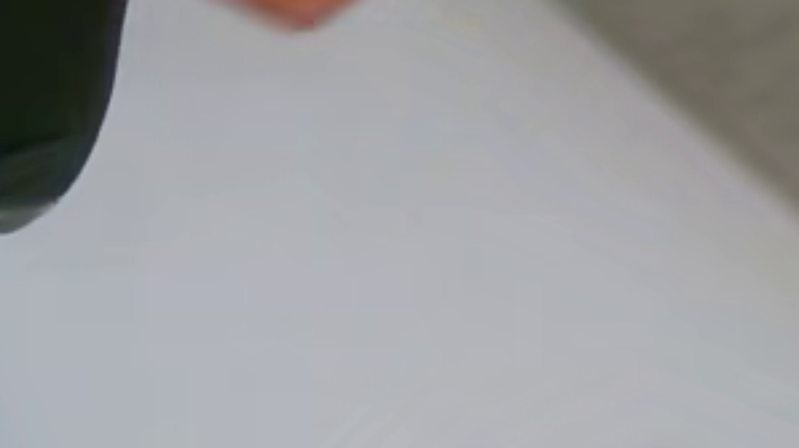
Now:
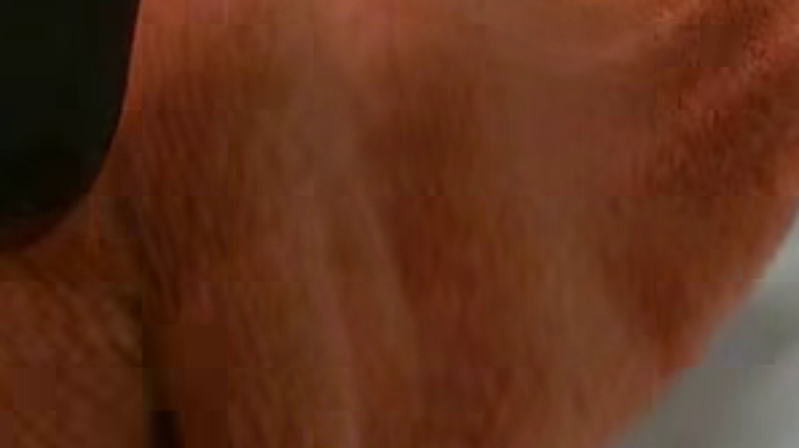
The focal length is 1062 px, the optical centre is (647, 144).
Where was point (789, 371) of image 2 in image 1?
out of view
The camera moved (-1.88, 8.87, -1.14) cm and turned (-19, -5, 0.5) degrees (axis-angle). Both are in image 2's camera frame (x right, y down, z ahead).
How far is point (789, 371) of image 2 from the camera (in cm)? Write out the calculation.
In image 1: out of view, so can't triangulate
Depth ~ 23.0 cm
